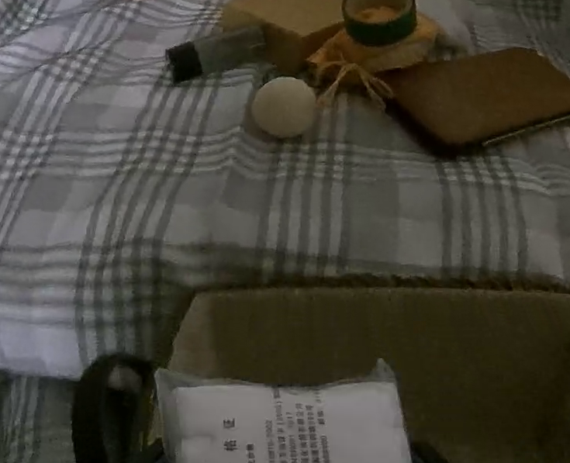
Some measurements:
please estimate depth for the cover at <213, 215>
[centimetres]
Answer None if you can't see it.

30.1

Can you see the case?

Yes.

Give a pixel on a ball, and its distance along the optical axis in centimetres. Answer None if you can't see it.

<285, 105>, 34.2 cm

